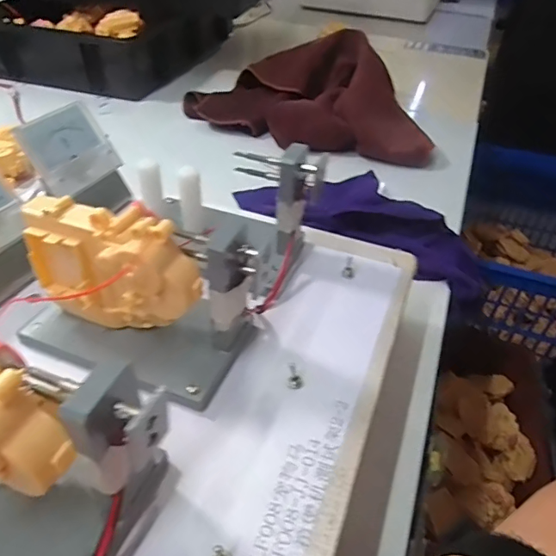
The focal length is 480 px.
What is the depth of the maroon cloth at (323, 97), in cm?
67.3
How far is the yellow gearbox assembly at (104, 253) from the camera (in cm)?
25.6
